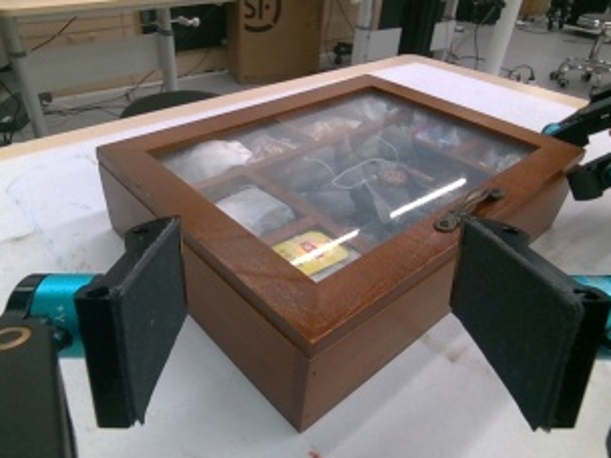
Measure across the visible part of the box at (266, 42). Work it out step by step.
True size ≈ 57.5 cm
Edges: (228, 42), (320, 42)
Apparent size = 320 - 228 = 92 px
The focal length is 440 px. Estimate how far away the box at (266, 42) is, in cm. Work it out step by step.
Depth = focal length · true size / apparent size = 440 · 57.5 / 92 = 275.0 cm
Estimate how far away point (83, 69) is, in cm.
167.2
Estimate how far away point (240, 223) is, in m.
0.223
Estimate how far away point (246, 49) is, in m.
2.543
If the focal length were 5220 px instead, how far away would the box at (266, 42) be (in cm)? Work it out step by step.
Depth = focal length · true size / apparent size = 5220 · 57.5 / 92 = 3262.5 cm
